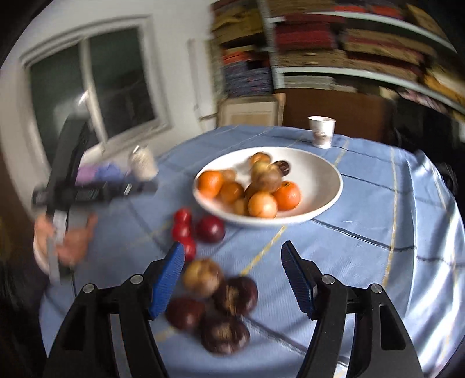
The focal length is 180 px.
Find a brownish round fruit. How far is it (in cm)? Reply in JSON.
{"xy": [231, 190], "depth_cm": 26.9}
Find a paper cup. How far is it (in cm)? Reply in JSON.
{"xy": [322, 126], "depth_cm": 42.2}
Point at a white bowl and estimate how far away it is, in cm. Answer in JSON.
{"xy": [318, 180], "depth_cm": 30.8}
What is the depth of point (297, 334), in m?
0.123
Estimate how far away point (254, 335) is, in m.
0.131
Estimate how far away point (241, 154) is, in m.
0.404
